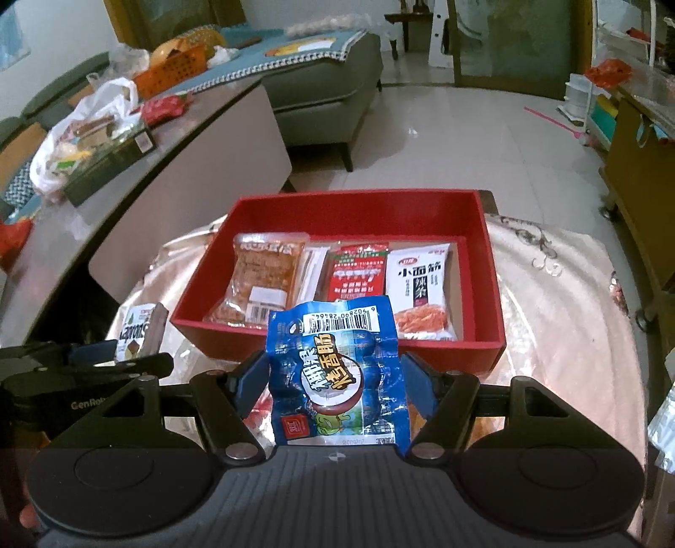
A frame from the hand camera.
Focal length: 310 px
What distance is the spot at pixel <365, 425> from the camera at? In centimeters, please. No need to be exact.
Approximately 13 cm.
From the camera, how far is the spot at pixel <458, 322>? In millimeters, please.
It's about 279 mm away.
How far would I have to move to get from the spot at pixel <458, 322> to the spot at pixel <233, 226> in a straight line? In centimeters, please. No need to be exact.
The distance is about 27 cm.
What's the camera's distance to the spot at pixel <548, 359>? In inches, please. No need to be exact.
10 in.
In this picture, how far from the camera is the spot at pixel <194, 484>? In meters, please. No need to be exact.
Somewhere near 0.04 m.
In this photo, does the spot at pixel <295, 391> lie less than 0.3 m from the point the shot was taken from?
yep
